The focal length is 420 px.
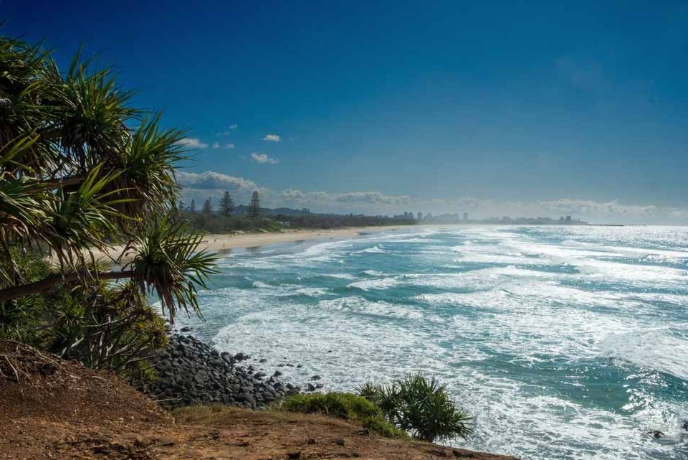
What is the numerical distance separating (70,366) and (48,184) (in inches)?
111

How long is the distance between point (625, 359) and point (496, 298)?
909 centimetres

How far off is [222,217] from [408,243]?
112 feet

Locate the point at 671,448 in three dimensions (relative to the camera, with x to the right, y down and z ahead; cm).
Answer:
(642, 427, 818)

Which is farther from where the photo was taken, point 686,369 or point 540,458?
point 686,369

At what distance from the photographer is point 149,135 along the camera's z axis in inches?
249

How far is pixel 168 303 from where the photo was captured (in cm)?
520

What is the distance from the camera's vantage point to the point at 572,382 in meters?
11.5

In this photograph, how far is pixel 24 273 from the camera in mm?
7079

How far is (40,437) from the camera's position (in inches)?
161

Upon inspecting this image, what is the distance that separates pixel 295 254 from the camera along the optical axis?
42.7 metres

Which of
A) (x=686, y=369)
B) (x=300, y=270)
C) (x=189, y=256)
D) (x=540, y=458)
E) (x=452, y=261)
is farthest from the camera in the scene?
(x=452, y=261)

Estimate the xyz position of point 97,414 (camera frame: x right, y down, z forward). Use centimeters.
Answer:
(-298, 223, 505)

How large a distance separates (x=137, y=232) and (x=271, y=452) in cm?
356

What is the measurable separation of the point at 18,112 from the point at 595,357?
15.9 meters

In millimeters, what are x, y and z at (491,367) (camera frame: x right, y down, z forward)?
(4421, 4111, 12440)

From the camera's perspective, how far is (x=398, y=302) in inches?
826

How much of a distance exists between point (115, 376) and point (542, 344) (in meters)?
13.6

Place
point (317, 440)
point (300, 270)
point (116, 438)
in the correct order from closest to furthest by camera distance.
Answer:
point (116, 438), point (317, 440), point (300, 270)

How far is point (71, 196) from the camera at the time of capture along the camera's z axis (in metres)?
4.48

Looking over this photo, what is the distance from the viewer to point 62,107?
6.10m

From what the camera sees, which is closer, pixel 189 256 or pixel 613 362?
pixel 189 256

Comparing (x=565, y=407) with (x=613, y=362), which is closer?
(x=565, y=407)
